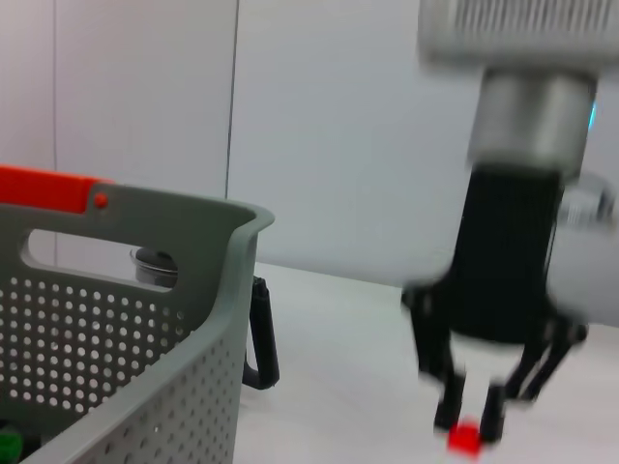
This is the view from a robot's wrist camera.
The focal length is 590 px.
[request] For this photo, is pixel (360, 159) or pixel (26, 199) closer to the camera?
[reply] Pixel (26, 199) is closer.
[request] How far is pixel (244, 125) from me, looking through this camera? Measure in millimeters.
[reply] Estimated at 879 mm.
[request] Quick one: depth of pixel (67, 409)? Measure in millimeters.
[reply] It's about 400 mm away.
